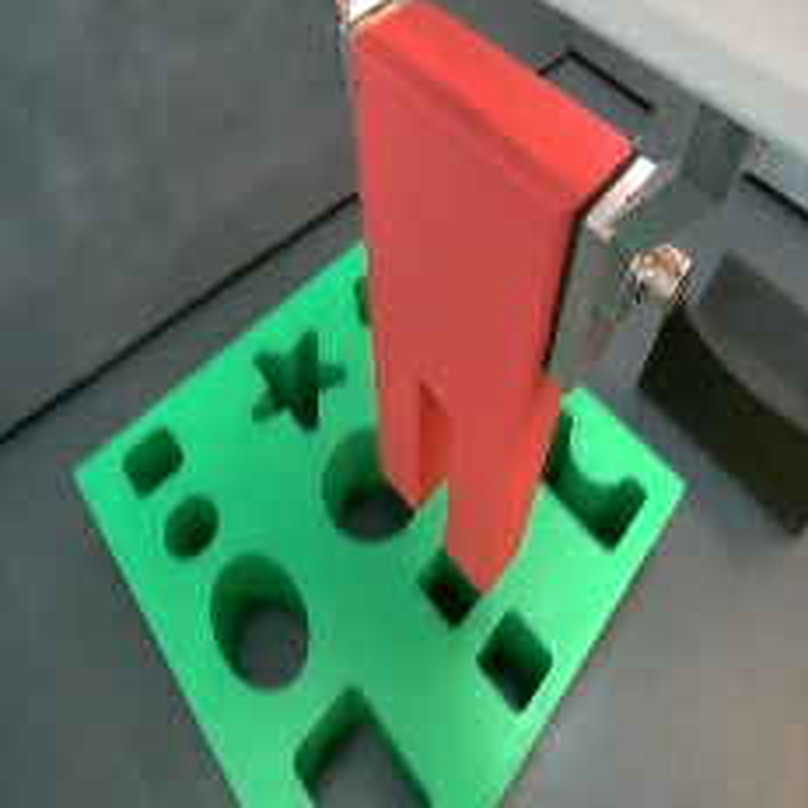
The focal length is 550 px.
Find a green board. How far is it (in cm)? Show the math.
Location: (246, 494)
Endpoints: (138, 422), (560, 691)
Size in pixels = √((560 − 138)² + (691 − 422)²) = 500 px
Physical size ≈ 24.1 cm
Depth = focal length × physical size / size in pixels = 550 × 24.1 / 500 = 26.5 cm
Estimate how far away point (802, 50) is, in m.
0.06
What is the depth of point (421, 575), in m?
0.27
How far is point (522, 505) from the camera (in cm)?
19.3
